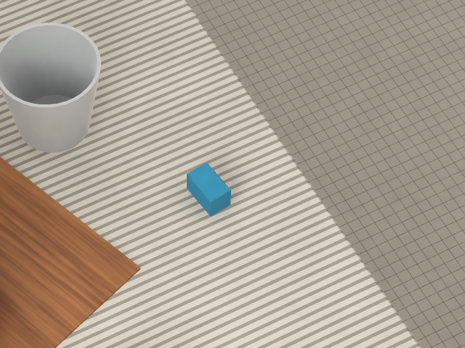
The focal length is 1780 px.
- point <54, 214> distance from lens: 5.1 feet
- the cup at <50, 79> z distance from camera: 5.2 feet
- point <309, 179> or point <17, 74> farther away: Point <309, 179>
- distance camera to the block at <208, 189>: 5.0 feet
